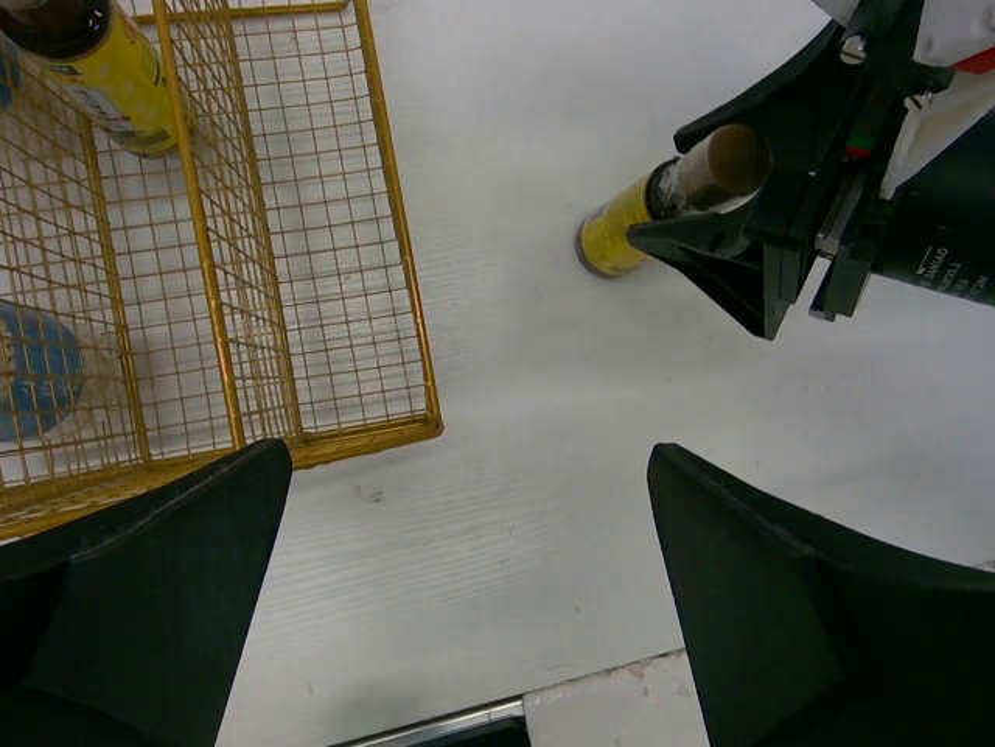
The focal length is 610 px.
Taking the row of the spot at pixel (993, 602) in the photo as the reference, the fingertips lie above it.
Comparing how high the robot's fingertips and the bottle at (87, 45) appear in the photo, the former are lower.
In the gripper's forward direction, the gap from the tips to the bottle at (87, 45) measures 14.2 cm.
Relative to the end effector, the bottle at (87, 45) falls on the left.
